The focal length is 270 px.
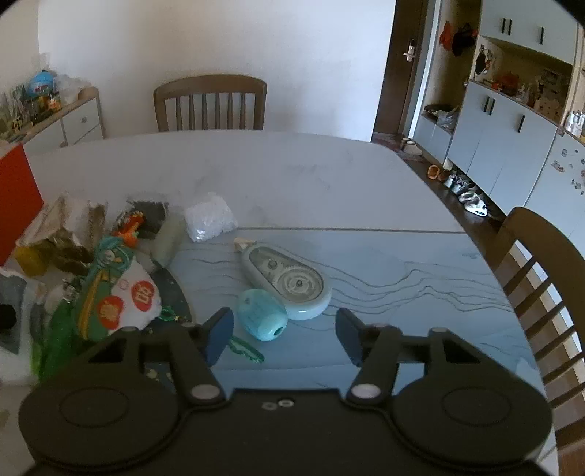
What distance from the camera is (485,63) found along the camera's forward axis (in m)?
1.404

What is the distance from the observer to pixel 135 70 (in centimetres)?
82.6

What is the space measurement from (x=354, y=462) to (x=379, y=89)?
1309 mm

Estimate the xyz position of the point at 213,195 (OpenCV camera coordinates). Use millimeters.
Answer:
(-79, -59, 282)

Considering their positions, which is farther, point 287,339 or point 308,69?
point 308,69

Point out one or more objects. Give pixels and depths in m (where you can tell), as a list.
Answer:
- clear plastic bag [209,217]
- pale correction-tape dispenser [289,282]: 0.209 m
- small turquoise sharpener [261,319]: 0.176 m
- orange keychain toy [129,225]: 0.232 m

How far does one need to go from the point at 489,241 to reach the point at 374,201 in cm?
179.8

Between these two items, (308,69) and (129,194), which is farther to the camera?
(308,69)

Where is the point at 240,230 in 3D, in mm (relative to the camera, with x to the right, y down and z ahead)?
(-47, -20, 270)

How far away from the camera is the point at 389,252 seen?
0.863 ft

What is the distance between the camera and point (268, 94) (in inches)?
39.75

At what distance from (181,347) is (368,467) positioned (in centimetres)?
6.3

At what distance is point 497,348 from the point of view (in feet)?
0.596

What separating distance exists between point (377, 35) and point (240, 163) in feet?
3.307

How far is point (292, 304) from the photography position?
0.194 m

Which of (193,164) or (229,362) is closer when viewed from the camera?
(229,362)

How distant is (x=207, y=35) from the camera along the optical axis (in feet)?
2.598

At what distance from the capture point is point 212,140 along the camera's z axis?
429 millimetres
